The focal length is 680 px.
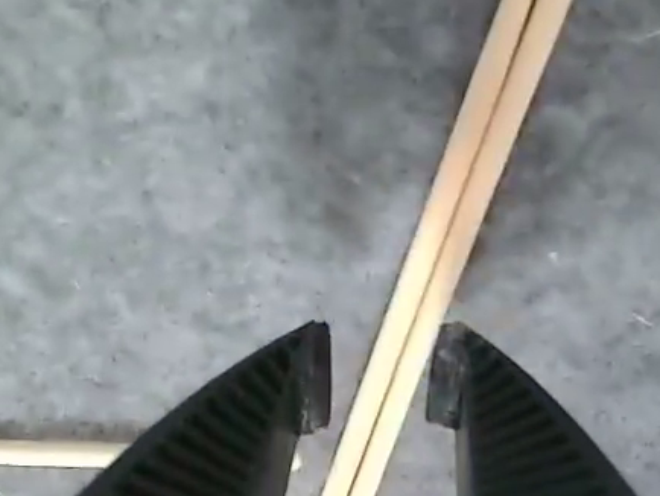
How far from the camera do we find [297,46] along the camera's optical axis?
0.417ft

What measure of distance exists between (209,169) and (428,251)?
47 millimetres

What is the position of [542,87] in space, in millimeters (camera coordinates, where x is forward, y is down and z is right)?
(121, -29, 38)

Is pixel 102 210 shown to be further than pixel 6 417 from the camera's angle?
No

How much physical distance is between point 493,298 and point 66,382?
9.8 centimetres

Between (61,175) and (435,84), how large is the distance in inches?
3.07

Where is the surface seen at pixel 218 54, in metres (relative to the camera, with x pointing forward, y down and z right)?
(0.130, -0.036, -0.021)

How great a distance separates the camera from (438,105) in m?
0.13

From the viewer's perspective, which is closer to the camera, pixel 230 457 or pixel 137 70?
pixel 230 457

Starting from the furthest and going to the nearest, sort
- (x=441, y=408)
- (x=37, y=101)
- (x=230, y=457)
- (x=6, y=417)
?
1. (x=6, y=417)
2. (x=37, y=101)
3. (x=441, y=408)
4. (x=230, y=457)

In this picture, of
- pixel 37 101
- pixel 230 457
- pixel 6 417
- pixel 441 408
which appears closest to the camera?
pixel 230 457

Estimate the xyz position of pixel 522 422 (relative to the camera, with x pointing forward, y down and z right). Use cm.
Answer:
(10.1, 2.6, 2.9)

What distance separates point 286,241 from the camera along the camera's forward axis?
141 mm

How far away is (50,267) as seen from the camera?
0.15 m

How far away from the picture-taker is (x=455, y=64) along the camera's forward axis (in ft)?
0.40

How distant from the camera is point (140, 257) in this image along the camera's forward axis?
0.15 m

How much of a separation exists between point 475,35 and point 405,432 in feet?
0.28

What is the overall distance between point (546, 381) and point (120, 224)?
0.10 m

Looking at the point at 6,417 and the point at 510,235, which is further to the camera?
the point at 6,417

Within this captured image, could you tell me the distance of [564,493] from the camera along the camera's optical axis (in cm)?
8.7

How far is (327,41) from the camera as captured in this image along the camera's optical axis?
4.95 inches

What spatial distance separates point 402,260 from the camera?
13.8 cm
